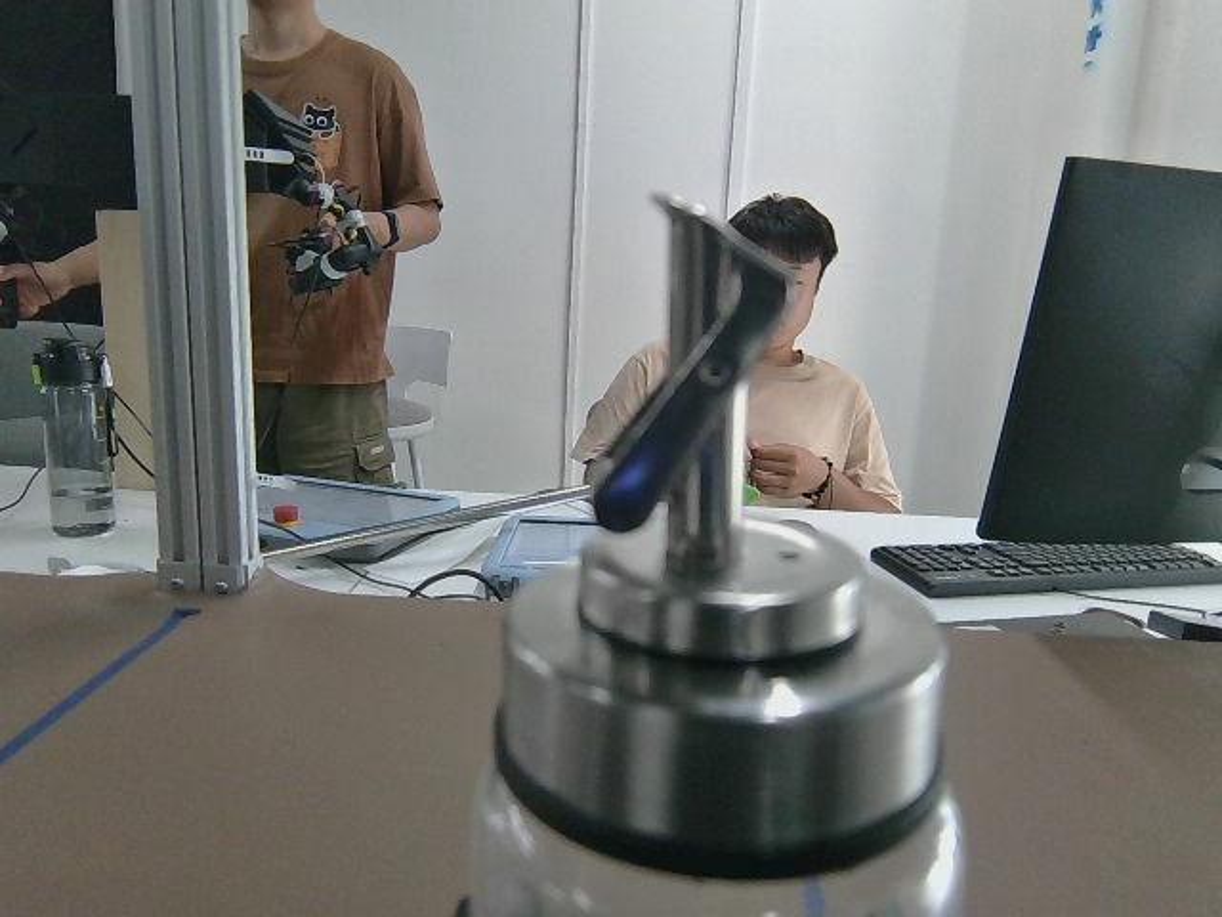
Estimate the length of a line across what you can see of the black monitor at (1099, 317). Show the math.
True size ≈ 32.5 cm
Edges: (1099, 161), (1099, 541)
Apparent size = 541 - 161 = 380 px
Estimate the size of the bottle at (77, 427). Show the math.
True size ≈ 23.7 cm
Edges: (67, 340), (90, 534)
Apparent size = sqrt((90 - 67)^2 + (534 - 340)^2) = 195 px
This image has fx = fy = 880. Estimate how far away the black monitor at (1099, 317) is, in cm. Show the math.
Distance from the camera = focal length * true size / apparent size = 880 * 32.5 / 380 = 75.3 cm
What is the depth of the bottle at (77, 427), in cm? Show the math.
Distance from the camera = focal length * true size / apparent size = 880 * 23.7 / 195 = 107.0 cm
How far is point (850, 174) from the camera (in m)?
2.428
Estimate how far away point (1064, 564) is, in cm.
109.2
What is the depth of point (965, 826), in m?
0.421
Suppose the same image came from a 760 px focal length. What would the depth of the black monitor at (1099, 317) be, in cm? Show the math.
Distance from the camera = focal length * true size / apparent size = 760 * 32.5 / 380 = 65.0 cm
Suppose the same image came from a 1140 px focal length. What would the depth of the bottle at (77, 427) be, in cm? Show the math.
Distance from the camera = focal length * true size / apparent size = 1140 * 23.7 / 195 = 138.6 cm
